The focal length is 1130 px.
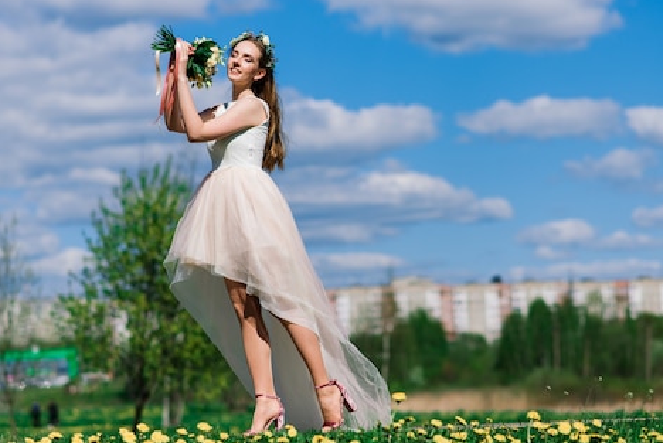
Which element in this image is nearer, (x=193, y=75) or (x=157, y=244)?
(x=193, y=75)

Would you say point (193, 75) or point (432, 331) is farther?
point (432, 331)

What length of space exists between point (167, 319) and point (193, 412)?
20.4m

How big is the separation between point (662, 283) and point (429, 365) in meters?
39.3

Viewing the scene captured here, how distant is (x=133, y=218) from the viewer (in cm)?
2725

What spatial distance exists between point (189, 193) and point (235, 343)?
2118cm

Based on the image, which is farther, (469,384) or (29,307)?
(469,384)

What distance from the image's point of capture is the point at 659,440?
600 cm

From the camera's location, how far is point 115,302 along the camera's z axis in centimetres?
2703

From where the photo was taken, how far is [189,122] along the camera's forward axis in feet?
23.5

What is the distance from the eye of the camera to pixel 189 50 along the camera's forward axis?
24.7 feet

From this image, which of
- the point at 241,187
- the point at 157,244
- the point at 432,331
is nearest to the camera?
the point at 241,187

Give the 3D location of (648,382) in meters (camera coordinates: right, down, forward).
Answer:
(7.08, 3.61, 25.29)

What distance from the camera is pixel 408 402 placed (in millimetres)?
30835

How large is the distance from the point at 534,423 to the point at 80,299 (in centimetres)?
2240

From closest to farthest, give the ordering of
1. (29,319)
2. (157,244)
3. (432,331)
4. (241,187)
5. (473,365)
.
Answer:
1. (241,187)
2. (157,244)
3. (29,319)
4. (473,365)
5. (432,331)

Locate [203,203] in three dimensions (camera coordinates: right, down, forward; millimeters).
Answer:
(-849, -122, 7449)

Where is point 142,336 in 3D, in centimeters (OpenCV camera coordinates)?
(-443, 268, 2640)

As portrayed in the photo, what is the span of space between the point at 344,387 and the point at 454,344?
1611 inches

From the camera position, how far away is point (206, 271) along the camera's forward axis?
761 cm

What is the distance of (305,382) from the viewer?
7.69 meters

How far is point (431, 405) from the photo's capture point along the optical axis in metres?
31.2

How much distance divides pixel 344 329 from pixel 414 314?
4354 centimetres
